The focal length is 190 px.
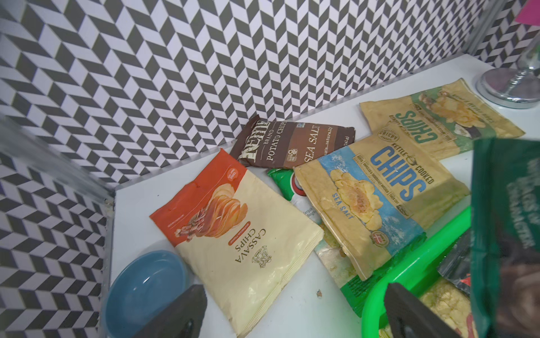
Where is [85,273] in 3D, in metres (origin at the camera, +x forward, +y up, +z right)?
(0.342, -0.160, -0.362)

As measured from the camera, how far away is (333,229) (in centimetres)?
31.1

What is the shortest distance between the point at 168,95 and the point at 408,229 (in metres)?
0.505

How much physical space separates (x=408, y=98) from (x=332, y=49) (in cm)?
24.6

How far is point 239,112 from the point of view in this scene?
1.506 ft

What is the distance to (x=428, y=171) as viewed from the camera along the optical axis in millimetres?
369

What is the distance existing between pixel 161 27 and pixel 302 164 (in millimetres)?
318

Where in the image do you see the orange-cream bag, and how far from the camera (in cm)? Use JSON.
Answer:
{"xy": [233, 234], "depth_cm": 31.9}

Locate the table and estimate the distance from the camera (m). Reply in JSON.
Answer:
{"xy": [134, 222], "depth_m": 0.403}

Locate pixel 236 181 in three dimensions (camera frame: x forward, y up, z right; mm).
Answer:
(370, -4, -93)

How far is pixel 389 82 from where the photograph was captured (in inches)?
23.25

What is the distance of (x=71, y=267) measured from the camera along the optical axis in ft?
1.066

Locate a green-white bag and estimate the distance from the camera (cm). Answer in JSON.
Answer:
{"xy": [285, 182], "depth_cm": 36.9}

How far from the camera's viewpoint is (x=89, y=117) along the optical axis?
34.9 cm

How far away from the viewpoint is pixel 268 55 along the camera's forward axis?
15.94 inches

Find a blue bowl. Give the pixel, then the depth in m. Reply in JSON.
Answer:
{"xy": [146, 285], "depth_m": 0.322}

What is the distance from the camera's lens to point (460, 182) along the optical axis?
0.363 meters

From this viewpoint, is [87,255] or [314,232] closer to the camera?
[314,232]

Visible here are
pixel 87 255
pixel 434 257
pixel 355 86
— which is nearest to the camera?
pixel 434 257

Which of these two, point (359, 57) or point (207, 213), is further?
point (359, 57)

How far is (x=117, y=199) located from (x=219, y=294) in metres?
0.354
